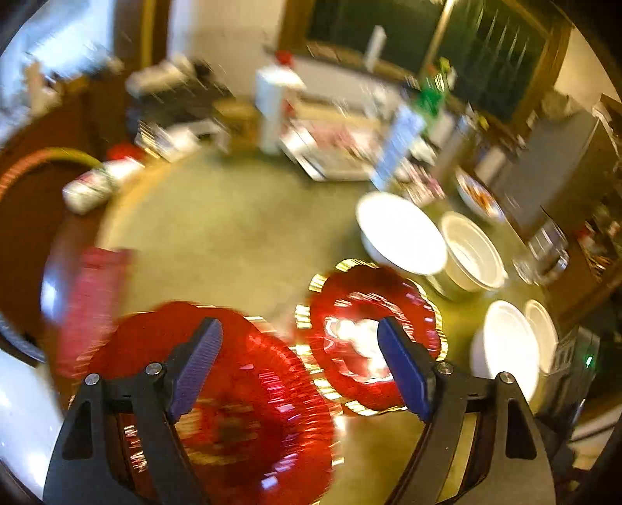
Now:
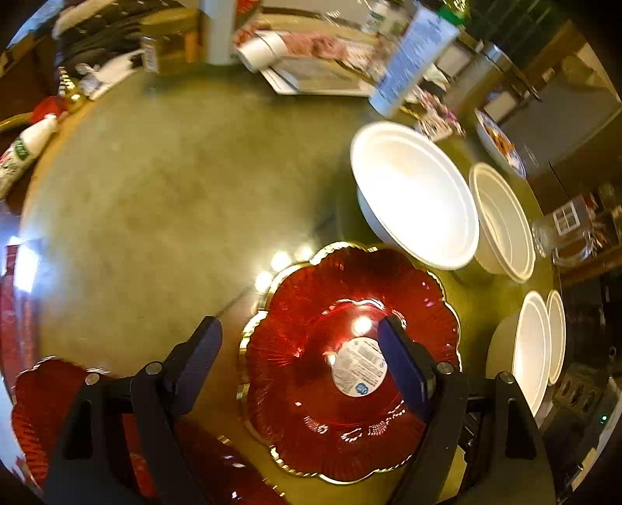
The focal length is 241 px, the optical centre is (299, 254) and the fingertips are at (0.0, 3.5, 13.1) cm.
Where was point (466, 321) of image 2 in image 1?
[453, 325]
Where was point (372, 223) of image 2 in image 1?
[372, 253]
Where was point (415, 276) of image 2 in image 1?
[408, 289]
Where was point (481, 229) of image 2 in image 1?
[449, 256]
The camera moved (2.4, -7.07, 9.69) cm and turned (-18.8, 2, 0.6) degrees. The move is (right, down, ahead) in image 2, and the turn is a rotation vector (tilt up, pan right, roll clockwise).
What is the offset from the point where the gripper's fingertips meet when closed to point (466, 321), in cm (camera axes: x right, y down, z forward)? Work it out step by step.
Match in image 1: (453, 325)
Lens distortion: noticeable, but triangulation still works here
Corrected for the turn = (453, 325) rotated by (18.8, -2, -0.6) degrees = (436, 242)
Disparity in y = 242 − 321 = -79 px
Pixels from centre = 242 − 254 = -12 px
Depth = (focal length × move down − pixels from centre × move ahead) ÷ disparity = (241 × (-7.07) − (-12) × 9.69) ÷ (-79) = (-1703.87 − (-116.28)) ÷ (-79) = -1587.59 ÷ (-79) = 20.1 cm
Right of the camera ≈ 17.5 cm
Down from the camera ≈ 6.9 cm
Offset = (right, down, depth) − fingertips = (17.5, 6.9, 20.1) − (0.0, 3.5, 13.1) = (17.5, 3.4, 7.0) cm
Is that point where the fingertips would close? no
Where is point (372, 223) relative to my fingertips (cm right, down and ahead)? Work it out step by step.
Match in image 1: (372, 253)
Lens distortion: small
Corrected for the turn = (372, 253) rotated by (18.8, -2, -0.6) degrees = (366, 170)
Disparity in y = 170 − 223 = -53 px
Pixels from centre = 170 − 254 = -84 px
Depth = (focal length × move down − pixels from centre × move ahead) ÷ disparity = (241 × (-7.07) − (-84) × 9.69) ÷ (-53) = (-1703.87 − (-813.96)) ÷ (-53) = -889.91 ÷ (-53) = 16.8 cm
Right of the camera ≈ 5.3 cm
Down from the camera ≈ -2.2 cm
Offset = (right, down, depth) − fingertips = (5.3, -2.2, 16.8) − (0.0, 3.5, 13.1) = (5.3, -5.7, 3.7) cm
Is that point where the fingertips would close? no
